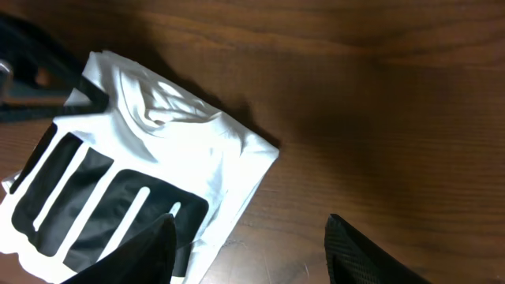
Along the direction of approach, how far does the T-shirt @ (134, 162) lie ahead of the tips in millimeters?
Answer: It's 109 millimeters.
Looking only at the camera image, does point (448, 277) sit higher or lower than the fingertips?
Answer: In the camera image, point (448, 277) appears lower than the fingertips.
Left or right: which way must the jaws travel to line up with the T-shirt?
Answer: The T-shirt? left.
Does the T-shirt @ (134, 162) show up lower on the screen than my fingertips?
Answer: No.
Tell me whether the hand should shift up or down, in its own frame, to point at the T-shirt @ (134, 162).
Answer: It's down.
